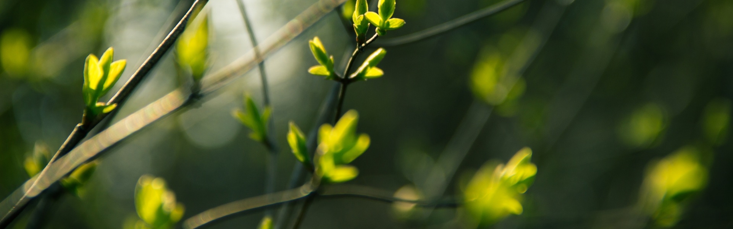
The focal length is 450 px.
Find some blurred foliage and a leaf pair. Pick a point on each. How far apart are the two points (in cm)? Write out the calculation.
Blurred foliage: at (340, 149), depth ≈ 19.0 cm
Leaf pair: at (67, 181), depth ≈ 19.9 cm
Offset across the image ≈ 12.3 cm
Depth offset = 19.9 - 19.0 = 0.9 cm
Straight-line distance = √(offset across the image² + depth offset²) = √(12.3² + 0.9²) = 12.3 cm
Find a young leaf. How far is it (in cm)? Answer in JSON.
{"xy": [194, 47], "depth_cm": 20.2}
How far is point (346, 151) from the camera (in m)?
0.192
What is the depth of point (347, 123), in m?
0.189
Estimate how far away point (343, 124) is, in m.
0.190
